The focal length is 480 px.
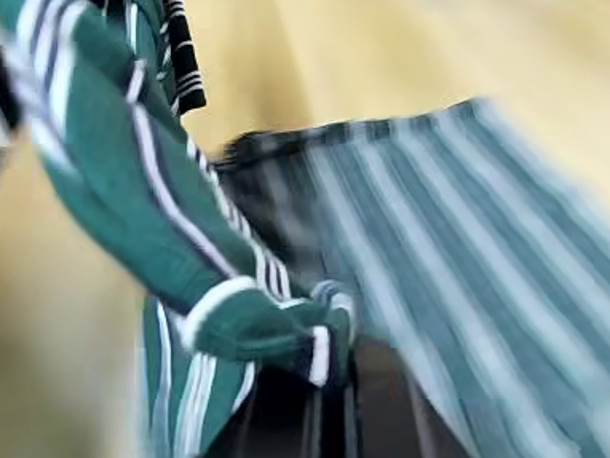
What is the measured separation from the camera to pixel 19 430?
0.206 m

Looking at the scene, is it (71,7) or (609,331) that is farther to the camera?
(609,331)

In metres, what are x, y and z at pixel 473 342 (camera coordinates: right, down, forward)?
(0.079, 0.053, 0.218)

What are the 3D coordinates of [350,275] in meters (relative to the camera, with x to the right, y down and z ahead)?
(0.025, 0.025, 0.259)

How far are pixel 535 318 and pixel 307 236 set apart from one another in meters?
0.132

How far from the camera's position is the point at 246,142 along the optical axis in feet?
1.218

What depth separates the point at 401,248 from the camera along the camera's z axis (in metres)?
0.275

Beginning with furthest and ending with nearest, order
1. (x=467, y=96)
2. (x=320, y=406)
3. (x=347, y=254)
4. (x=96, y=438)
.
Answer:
(x=467, y=96) → (x=347, y=254) → (x=96, y=438) → (x=320, y=406)

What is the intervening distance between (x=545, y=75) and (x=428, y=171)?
0.196 metres

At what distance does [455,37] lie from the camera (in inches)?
20.37

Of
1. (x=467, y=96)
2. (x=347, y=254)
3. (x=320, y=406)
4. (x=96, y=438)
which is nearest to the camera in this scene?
(x=320, y=406)

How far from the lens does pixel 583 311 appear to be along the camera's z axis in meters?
0.228

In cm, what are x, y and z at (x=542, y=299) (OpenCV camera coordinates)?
(12.1, 3.5, 23.7)

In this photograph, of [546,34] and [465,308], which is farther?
[546,34]

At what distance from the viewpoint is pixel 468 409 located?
0.626 feet

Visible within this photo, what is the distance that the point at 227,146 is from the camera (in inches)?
14.66

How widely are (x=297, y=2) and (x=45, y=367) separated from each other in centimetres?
51.9

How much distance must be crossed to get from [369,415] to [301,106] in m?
0.379

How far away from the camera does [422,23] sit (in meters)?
0.553

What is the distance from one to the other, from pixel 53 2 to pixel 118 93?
0.050 ft

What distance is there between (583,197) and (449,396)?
0.184 metres

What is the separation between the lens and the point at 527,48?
48.9cm

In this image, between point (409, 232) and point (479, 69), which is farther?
point (479, 69)
